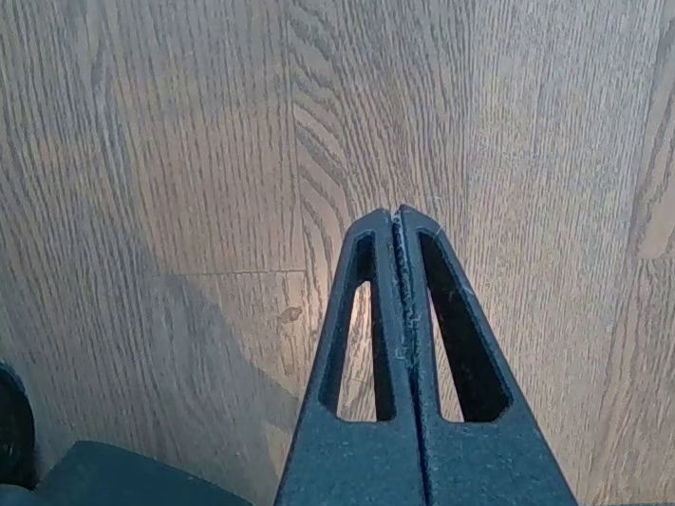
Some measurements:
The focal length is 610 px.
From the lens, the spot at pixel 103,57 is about 422 mm away.
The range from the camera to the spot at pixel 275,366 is 520 mm.
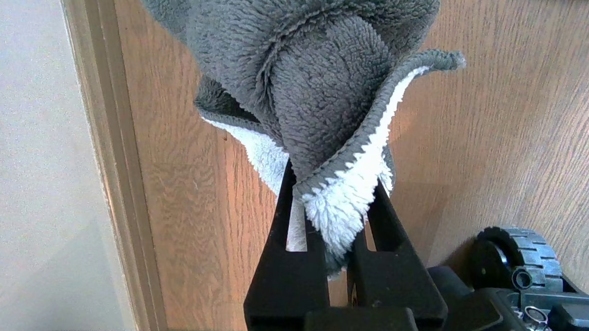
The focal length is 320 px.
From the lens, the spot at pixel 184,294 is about 621 mm away.
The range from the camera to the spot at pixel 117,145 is 438 mm.
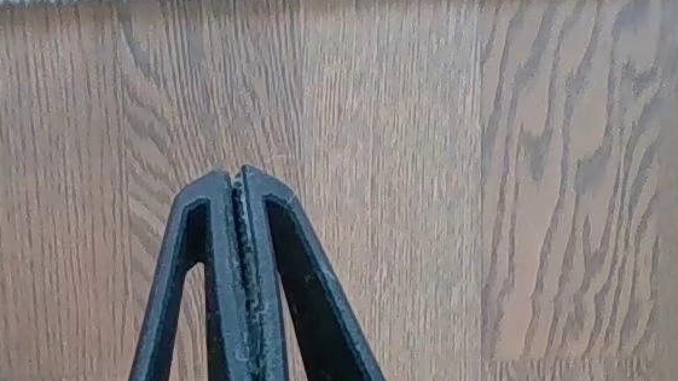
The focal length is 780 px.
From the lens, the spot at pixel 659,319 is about 608 mm away.
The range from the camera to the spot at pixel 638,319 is 605 mm.
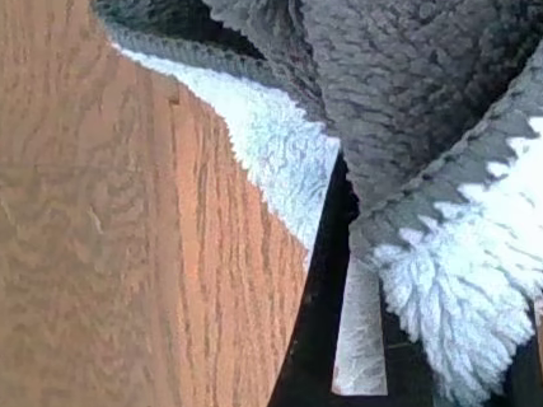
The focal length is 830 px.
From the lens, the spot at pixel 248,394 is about 583 mm away.
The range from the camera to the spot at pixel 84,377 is 587 mm.
